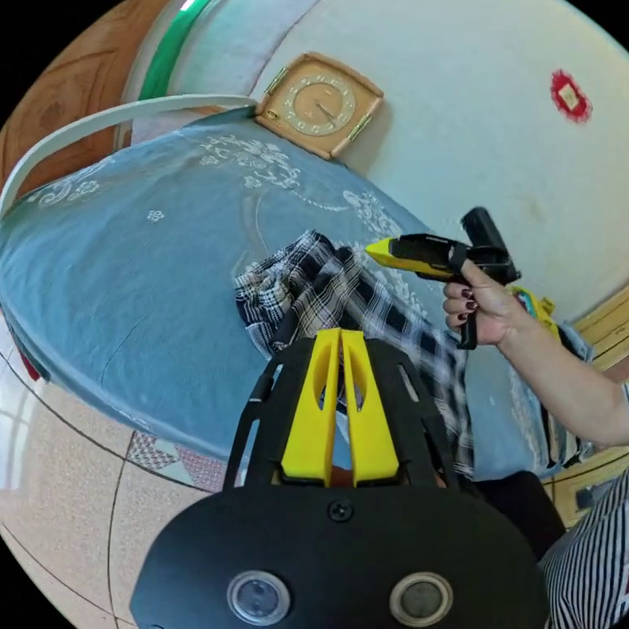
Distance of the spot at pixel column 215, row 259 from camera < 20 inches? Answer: yep
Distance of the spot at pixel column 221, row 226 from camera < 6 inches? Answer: nope
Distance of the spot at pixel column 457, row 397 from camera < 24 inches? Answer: yep
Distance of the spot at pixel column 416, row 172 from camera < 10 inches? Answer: nope
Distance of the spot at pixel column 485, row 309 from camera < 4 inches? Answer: nope
